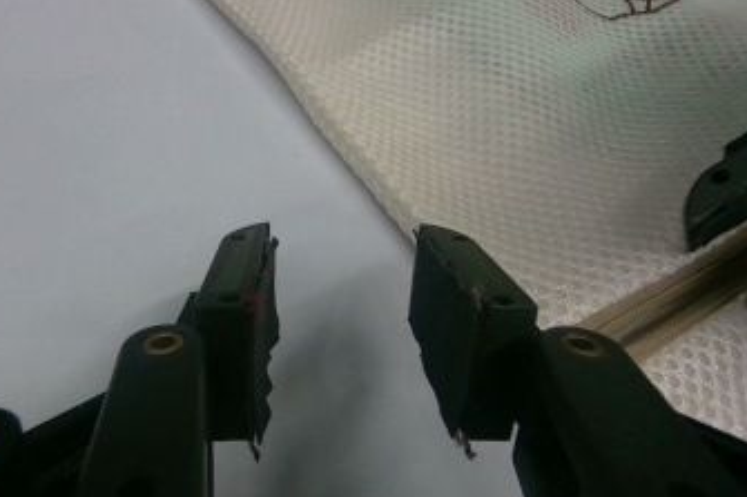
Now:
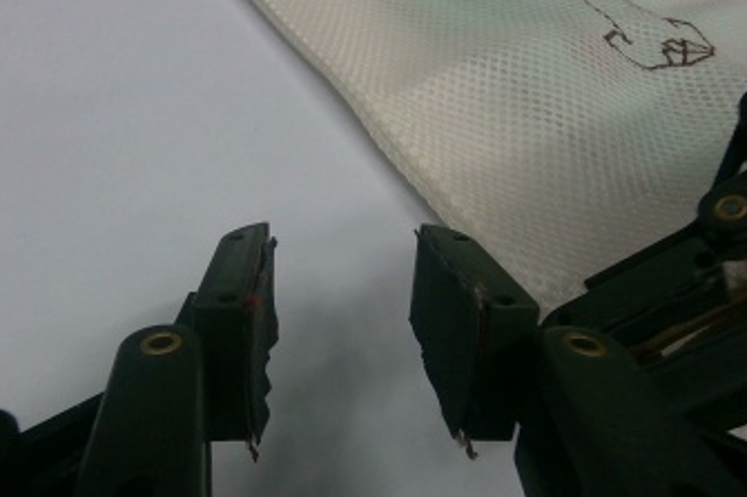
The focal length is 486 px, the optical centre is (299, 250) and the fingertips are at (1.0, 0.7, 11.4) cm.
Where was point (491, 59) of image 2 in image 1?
[437, 18]
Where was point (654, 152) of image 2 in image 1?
[613, 111]
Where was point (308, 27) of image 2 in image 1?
out of view
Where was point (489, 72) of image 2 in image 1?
[435, 33]
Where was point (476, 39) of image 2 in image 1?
out of view
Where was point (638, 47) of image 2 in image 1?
out of view
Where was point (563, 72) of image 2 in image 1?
[514, 28]
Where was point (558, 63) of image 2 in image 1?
[510, 18]
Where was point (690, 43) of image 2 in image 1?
out of view
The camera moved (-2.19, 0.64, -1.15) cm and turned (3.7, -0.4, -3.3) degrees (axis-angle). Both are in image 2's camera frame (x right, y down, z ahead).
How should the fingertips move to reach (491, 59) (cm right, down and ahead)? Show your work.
Match in image 1: (437, 18)
Lens distortion: small
Without the rotation = (437, 18) rotated by (-3.7, 0.4, 3.3) degrees = (449, 63)
Shift in x = 449 − 491 = -42 px
Pixels from centre = 449 − 299 = 150 px
Depth = (focal length × move right − pixels from centre × move ahead) ÷ shift = (486 × (-2.19) − 150 × (-1.15)) ÷ (-42) = (-1064.34 − (-172.5)) ÷ (-42) = -891.84 ÷ (-42) = 21.2 cm
Right of the camera = (x − centre x) × depth ÷ focal length = (491 − 299) × 21.2 ÷ 486 = 8.4 cm
Down from the camera = (y − centre y) × depth ÷ focal length = (59 − 250) × 21.2 ÷ 486 = -8.3 cm
Offset = (right, down, depth) − fingertips = (8.4, -8.3, 21.2) − (1.0, 0.7, 11.4) = (7.4, -9.0, 9.8) cm
Between the fingers? no
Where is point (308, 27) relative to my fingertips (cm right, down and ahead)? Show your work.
Match in image 1: out of view, so can't triangulate
Depth ≈ 21.9 cm
Right of the camera = (x − centre x) × depth ÷ focal length = (308 − 299) × 21.9 ÷ 486 = 0.4 cm
Down from the camera = (y − centre y) × depth ÷ focal length = (27 − 250) × 21.9 ÷ 486 = -10.0 cm
Offset = (right, down, depth) − fingertips = (0.4, -10.0, 21.9) − (1.0, 0.7, 11.4) = (-0.6, -10.7, 10.5) cm
Between the fingers? no
